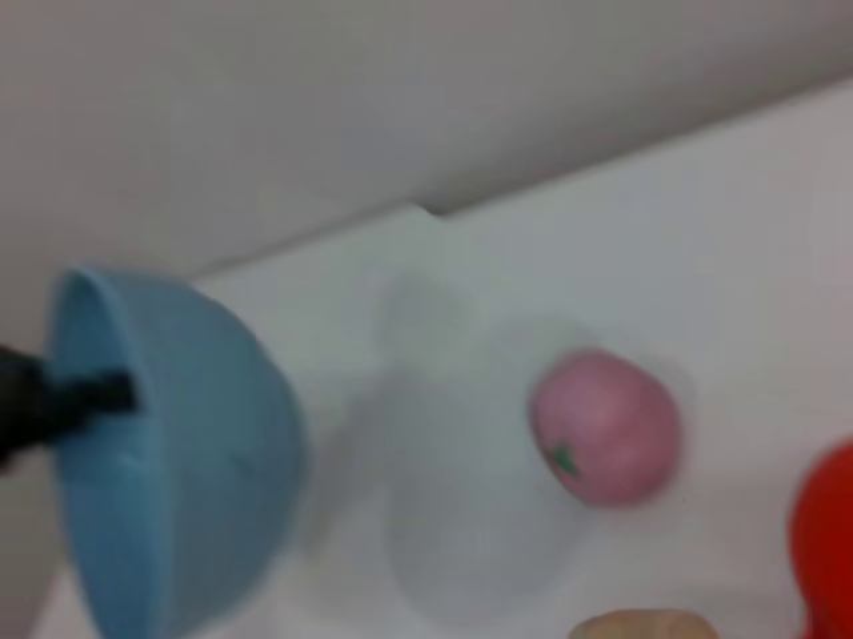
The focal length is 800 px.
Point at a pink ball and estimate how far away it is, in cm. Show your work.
Position in the image: (605, 422)
Edge pixels: (550, 373), (662, 485)
Size in the image = √((662 − 550)² + (485 − 373)²) = 158 px
Real size ≈ 6.1 cm
Distance = focal length × real size / size in the image = 800 × 6.1 / 158 = 30.9 cm
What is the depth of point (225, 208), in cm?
67.0
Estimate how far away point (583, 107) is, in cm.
44.7
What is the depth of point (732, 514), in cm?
30.2
